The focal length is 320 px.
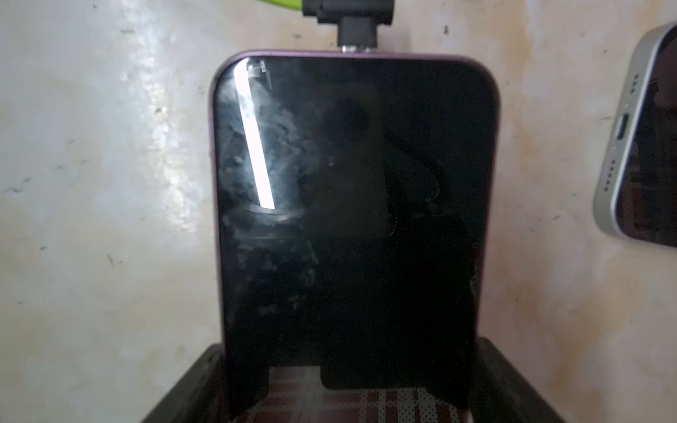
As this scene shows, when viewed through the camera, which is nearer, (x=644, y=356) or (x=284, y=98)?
(x=284, y=98)

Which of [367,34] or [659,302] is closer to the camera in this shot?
[367,34]

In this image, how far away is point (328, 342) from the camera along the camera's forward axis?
8.9 centimetres

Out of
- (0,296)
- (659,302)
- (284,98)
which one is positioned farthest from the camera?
(659,302)

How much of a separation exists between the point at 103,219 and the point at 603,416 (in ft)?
0.683

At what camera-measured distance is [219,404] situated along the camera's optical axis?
9.2 cm

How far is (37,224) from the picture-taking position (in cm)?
9.9

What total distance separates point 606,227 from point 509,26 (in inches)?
3.14

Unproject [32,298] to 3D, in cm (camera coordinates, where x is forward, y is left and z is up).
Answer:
(10.3, 9.6, -2.5)

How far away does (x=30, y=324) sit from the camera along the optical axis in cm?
10.4

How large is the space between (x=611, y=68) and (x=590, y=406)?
129mm

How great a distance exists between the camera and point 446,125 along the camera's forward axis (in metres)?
0.077

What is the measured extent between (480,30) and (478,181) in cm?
5.5

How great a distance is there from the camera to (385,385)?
0.092m

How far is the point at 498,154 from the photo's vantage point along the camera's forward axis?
11.1 centimetres

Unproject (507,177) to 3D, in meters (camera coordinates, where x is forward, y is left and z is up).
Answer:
(0.113, -0.062, 0.012)

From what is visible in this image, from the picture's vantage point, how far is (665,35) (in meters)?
0.103

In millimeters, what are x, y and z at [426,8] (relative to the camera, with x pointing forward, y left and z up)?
(99, -29, 62)

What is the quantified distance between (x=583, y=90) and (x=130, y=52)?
5.95 inches

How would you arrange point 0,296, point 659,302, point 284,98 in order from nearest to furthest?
point 284,98
point 0,296
point 659,302

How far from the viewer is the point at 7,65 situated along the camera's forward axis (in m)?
0.090

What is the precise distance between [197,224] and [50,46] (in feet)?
0.205
